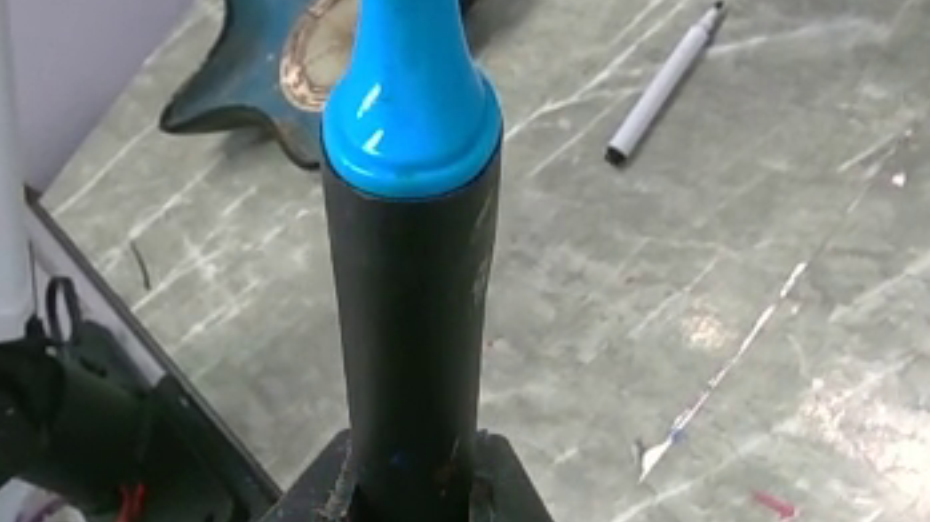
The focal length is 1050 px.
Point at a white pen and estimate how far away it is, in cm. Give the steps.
Location: (678, 67)
Edges: (610, 163), (721, 3)
Apparent size = sqrt((721 - 610)**2 + (163 - 3)**2) = 195 px
Actual size ~ 8.8 cm
Distance = focal length * actual size / apparent size = 1050 * 8.8 / 195 = 47.4 cm
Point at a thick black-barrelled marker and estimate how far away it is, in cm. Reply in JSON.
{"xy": [411, 134], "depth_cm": 8.9}
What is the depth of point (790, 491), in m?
0.360
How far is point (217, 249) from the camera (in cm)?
59.3
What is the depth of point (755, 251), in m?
0.407
